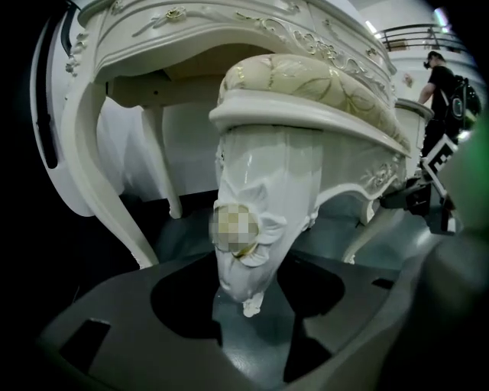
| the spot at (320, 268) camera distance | 49 mm. |
